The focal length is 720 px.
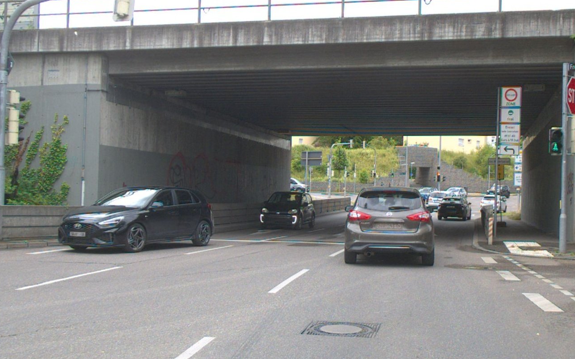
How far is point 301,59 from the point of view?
73.5ft

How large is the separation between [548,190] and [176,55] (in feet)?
49.2

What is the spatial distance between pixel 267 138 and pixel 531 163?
48.0 ft

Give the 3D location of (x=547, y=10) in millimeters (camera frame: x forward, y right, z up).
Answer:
(20753, 7535, 4677)

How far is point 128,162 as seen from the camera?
83.3ft

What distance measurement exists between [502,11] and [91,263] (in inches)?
525

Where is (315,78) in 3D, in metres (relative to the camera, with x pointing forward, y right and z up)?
(23.88, 0.93, 3.19)

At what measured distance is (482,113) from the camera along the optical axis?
32197 mm

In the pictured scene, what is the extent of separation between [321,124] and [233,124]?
485cm

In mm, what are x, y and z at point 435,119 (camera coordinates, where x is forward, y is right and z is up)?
(35181, 7232, 2805)

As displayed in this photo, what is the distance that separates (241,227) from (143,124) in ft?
17.9

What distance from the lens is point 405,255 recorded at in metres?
14.0

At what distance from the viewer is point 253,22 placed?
23003 mm

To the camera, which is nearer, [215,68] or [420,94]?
[215,68]

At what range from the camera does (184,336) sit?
719 cm

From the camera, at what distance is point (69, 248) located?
57.2 feet

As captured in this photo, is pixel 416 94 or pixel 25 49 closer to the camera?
pixel 25 49

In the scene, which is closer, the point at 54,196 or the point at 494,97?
the point at 54,196

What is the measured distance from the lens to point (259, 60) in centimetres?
2277

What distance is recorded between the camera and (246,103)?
30.3 meters

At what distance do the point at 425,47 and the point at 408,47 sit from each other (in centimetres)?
51

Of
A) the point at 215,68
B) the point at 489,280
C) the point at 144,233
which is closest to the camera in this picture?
the point at 489,280

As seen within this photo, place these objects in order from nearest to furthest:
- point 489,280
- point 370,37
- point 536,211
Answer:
point 489,280 → point 370,37 → point 536,211
